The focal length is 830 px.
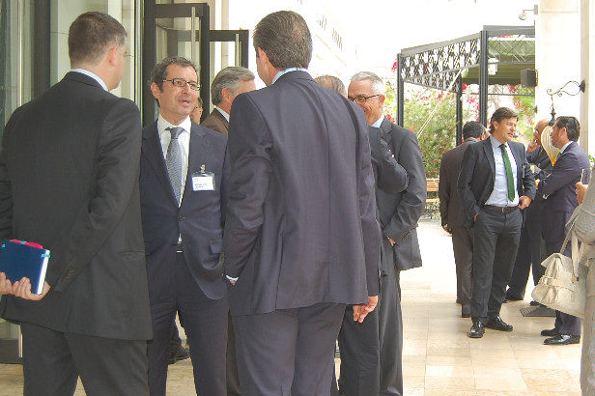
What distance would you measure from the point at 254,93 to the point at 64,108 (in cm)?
63

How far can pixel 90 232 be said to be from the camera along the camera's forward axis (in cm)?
268

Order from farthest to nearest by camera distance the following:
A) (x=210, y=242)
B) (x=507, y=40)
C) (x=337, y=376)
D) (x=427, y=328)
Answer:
(x=507, y=40) → (x=427, y=328) → (x=337, y=376) → (x=210, y=242)

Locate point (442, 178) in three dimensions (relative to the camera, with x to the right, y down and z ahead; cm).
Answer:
(136, -18, 765)

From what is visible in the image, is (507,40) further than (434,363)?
Yes

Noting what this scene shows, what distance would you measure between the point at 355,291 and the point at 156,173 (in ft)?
3.71

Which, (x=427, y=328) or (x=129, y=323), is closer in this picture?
(x=129, y=323)

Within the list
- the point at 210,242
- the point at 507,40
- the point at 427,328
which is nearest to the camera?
the point at 210,242

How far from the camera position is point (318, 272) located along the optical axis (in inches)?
106

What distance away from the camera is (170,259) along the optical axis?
346 cm

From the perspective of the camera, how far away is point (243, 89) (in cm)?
460

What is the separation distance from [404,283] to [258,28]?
7088mm

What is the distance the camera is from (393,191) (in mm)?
3980

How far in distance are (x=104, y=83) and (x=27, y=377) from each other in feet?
3.38

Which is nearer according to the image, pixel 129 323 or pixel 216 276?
pixel 129 323

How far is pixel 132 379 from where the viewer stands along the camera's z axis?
287 cm

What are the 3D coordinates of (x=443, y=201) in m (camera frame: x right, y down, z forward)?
(1.37, 0.03, 7.63)

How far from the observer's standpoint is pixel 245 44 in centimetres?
943

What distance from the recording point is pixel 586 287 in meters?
3.12

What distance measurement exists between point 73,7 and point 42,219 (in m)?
3.98

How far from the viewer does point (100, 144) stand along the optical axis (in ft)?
8.90

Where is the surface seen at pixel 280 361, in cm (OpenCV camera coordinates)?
(-5, 53, 271)

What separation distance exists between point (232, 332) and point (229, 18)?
699cm
